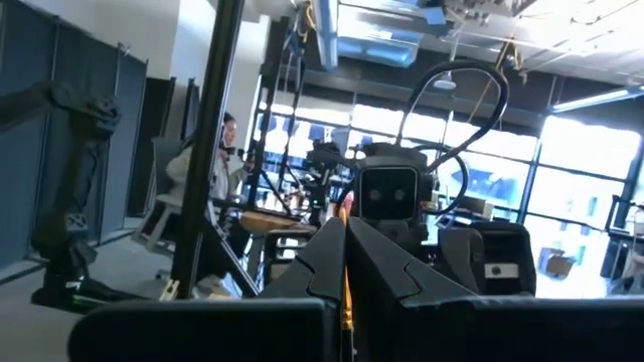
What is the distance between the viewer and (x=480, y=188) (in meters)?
4.488

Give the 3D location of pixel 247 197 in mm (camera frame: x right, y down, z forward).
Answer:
(-423, 116, 1900)

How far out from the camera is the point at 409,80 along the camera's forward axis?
421.3cm

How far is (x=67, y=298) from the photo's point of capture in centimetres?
62.6

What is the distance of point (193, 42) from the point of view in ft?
12.152

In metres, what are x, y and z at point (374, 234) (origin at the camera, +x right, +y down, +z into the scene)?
(0.015, 0.016, 0.091)

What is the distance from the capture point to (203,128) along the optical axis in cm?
57.5

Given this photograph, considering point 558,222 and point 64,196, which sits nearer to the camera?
point 64,196

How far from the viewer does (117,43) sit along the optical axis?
2.797 m

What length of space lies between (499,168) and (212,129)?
4692 mm

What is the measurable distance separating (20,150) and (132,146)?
1.079 m

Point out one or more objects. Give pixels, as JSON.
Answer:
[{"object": "thin orange paintbrush", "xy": [344, 296]}]

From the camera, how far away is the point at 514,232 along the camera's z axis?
221mm

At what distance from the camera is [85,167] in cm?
59.5

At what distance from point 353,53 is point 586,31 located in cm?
250.6

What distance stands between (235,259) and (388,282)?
58.1cm

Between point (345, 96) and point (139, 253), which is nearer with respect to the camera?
point (139, 253)

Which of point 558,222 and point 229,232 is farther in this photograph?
point 558,222
